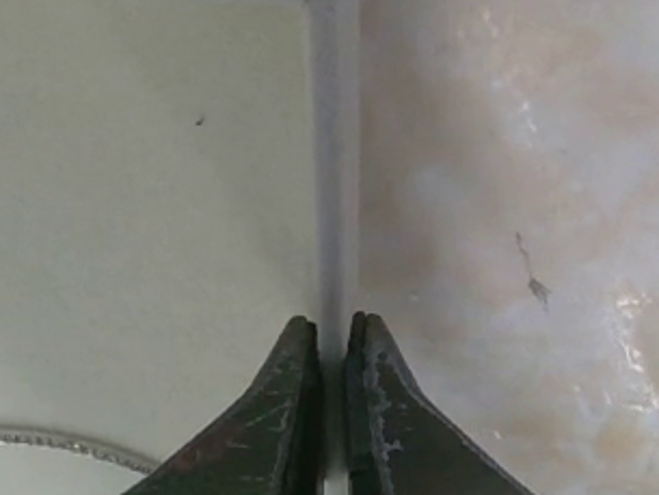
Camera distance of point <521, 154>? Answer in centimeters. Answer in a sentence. In this image, the depth of point <521, 154> is roughly 21.5 cm.
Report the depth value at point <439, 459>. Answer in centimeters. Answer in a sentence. The camera sees point <439, 459> at a depth of 8.9 cm.
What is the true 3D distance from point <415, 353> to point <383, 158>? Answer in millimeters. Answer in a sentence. The distance from point <415, 353> to point <383, 158> is 63 mm.
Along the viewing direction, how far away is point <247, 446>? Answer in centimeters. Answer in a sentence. In camera coordinates, point <247, 446> has a depth of 9.2 cm.
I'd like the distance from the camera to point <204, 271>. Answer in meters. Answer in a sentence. The camera sees point <204, 271> at a depth of 0.156 m.
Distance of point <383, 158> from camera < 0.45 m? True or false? true
